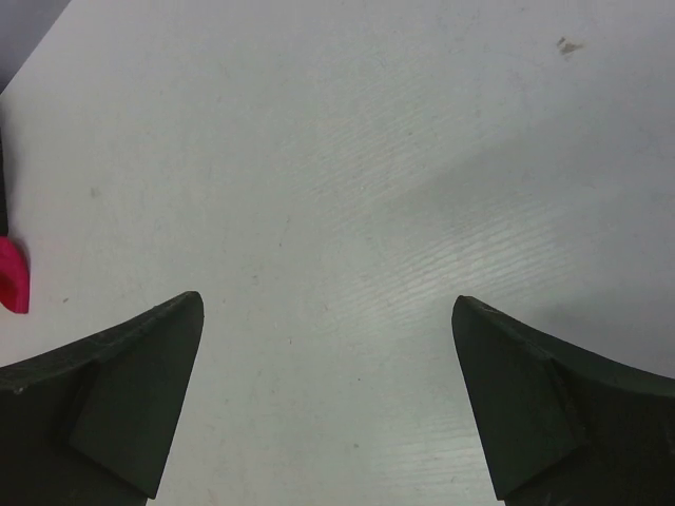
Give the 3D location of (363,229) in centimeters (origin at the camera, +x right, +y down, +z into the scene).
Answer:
(1.8, -1.4, 26.3)

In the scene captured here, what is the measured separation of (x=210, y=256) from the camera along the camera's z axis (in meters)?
0.339

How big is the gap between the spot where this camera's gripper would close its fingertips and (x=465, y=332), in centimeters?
4.8

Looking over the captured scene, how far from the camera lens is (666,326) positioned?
17.7 centimetres

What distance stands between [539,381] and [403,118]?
197 millimetres

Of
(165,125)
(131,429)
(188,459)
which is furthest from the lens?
(165,125)

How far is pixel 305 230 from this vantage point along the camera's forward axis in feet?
0.944

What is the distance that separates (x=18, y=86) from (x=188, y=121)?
0.401 metres

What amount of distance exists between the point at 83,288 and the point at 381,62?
0.389m

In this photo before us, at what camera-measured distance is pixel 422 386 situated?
0.770 feet

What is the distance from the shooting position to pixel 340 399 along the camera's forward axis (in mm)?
264

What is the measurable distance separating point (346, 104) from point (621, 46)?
0.152 m

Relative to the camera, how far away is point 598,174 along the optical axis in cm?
19.4

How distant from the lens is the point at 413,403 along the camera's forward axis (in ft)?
0.777

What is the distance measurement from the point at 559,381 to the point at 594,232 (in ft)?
0.464

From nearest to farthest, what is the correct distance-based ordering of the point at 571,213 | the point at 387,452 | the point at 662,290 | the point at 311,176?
1. the point at 662,290
2. the point at 571,213
3. the point at 387,452
4. the point at 311,176

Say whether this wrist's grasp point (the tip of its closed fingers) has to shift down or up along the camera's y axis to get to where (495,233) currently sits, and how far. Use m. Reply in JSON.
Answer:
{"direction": "up", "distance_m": 0.028}

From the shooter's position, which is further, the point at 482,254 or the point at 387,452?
the point at 387,452

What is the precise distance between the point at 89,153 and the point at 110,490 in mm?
464

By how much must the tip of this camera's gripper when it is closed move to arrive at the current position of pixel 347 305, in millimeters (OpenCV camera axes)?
(11, 15, 116)

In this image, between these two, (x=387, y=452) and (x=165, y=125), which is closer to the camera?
(x=387, y=452)

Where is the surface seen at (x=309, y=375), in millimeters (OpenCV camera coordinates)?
(-17, 83, 278)

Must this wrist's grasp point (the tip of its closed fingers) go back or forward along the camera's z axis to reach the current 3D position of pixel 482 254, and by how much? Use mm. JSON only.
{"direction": "forward", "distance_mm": 72}

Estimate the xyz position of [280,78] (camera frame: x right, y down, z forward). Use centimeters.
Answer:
(-4.1, -13.0, 31.0)

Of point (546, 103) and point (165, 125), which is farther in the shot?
point (165, 125)

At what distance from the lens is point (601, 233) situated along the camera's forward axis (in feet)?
0.630

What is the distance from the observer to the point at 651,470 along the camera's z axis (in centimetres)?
6.1
